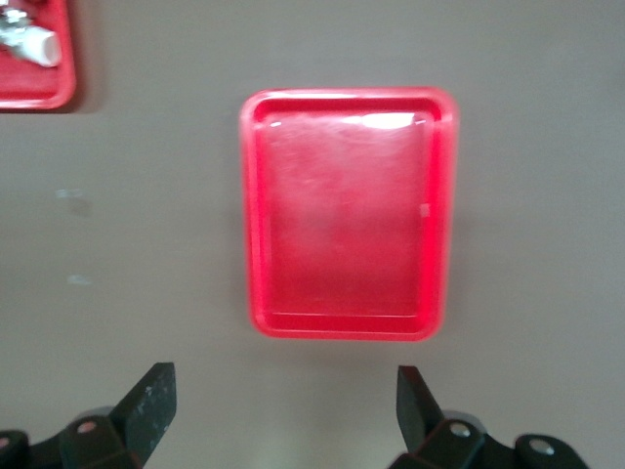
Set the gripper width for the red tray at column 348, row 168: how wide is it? 10.4 inches.
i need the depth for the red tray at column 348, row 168 19.9 inches.
